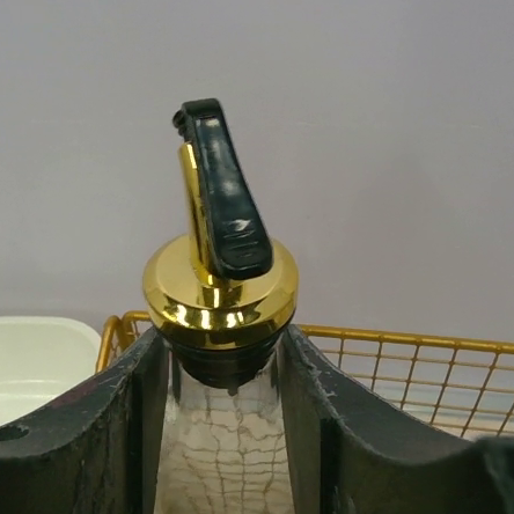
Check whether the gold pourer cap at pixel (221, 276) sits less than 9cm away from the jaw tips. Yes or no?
Yes.
